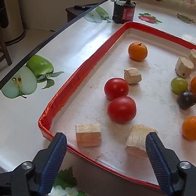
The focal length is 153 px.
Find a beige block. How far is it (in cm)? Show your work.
Location: (88, 135)
Edges: (76, 135), (101, 134)
Apparent span = sqrt((101 - 76)^2 + (135 - 134)^2) = 25 px
Actual span ≈ 2.7 cm
Depth = focal length * actual span / apparent span = 153 * 2.7 / 25 = 16.5 cm
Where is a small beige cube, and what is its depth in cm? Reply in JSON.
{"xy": [132, 76], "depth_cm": 21.4}
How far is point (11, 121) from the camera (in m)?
0.167
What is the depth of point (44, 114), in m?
0.152
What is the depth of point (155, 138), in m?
0.099
